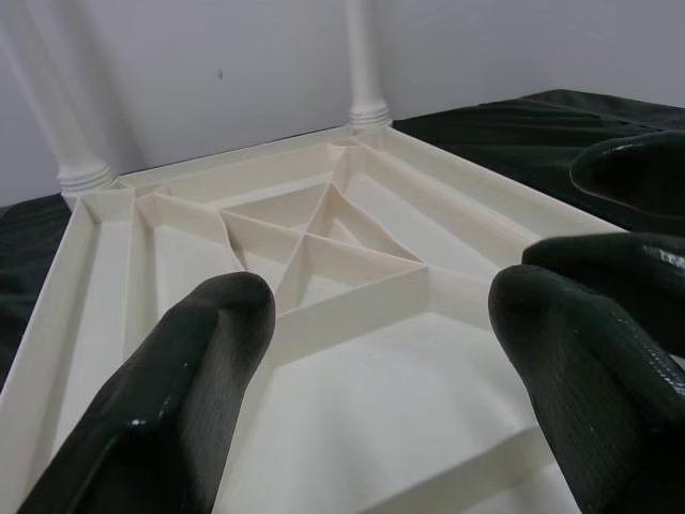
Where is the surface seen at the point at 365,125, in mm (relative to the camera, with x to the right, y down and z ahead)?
(21, -154, 512)

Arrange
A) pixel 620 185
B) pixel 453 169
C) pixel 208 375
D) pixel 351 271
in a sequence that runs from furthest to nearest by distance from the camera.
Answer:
pixel 453 169
pixel 351 271
pixel 620 185
pixel 208 375

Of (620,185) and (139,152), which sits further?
(139,152)

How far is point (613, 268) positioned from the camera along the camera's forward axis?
9.5cm

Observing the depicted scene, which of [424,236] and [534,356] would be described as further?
[424,236]

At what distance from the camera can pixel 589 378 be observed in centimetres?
6.6

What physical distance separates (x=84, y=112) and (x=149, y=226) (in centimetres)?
13.2

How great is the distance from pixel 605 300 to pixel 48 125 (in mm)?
455

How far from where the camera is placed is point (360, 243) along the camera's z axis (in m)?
0.32

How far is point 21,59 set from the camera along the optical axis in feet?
1.16

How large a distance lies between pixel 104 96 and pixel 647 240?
1.773 ft

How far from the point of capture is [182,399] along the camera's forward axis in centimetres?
5.8

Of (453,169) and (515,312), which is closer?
(515,312)

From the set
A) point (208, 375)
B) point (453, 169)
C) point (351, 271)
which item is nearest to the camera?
point (208, 375)

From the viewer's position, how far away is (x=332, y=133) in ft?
1.65

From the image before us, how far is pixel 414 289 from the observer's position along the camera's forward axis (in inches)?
9.41

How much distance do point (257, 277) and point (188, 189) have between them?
35.9 centimetres

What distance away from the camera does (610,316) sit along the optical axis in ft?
0.22

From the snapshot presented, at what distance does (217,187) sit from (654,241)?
40.4cm

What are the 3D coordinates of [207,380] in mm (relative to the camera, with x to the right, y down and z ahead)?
(-21, 19, 66)

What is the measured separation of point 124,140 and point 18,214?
0.13m

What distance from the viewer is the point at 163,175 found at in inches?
16.80

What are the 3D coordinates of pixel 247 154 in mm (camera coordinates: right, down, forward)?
(-103, -106, 451)
